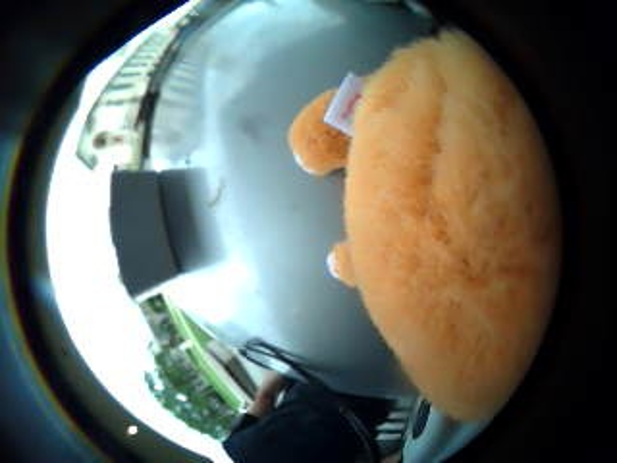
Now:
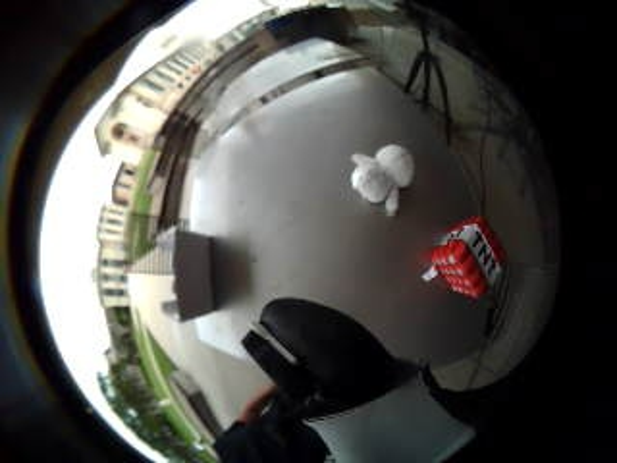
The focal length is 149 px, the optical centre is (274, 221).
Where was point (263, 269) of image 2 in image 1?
[202, 183]
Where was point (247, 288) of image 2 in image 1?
[194, 236]
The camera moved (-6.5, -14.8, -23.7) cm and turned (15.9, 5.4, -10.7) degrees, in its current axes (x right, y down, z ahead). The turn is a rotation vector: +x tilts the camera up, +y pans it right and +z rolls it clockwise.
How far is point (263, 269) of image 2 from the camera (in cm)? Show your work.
In image 1: (202, 183)
Lens distortion: small
Corrected for the turn = (202, 183) rotated by (-15.9, -5.4, 10.7) degrees = (192, 210)
Parallax in x = 192 - 263 = -71 px
Pixels from centre = 192 - 274 = -82 px
Depth = (focal length · move right - pixels from centre · move ahead) / parallax = (149 · (-6.5) - (-82) · (-23.7)) / (-71) = (-968.5 - 1943.4) / (-71) = -2911.9 / (-71) = 41.0 cm
